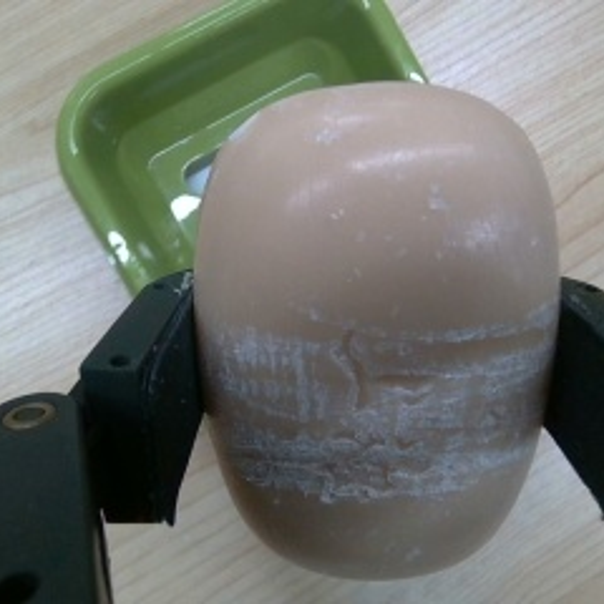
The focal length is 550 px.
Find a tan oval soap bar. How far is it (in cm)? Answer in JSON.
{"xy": [376, 273], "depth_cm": 6.3}
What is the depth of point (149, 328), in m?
0.074
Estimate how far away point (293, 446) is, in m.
0.075
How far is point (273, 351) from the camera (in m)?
0.070
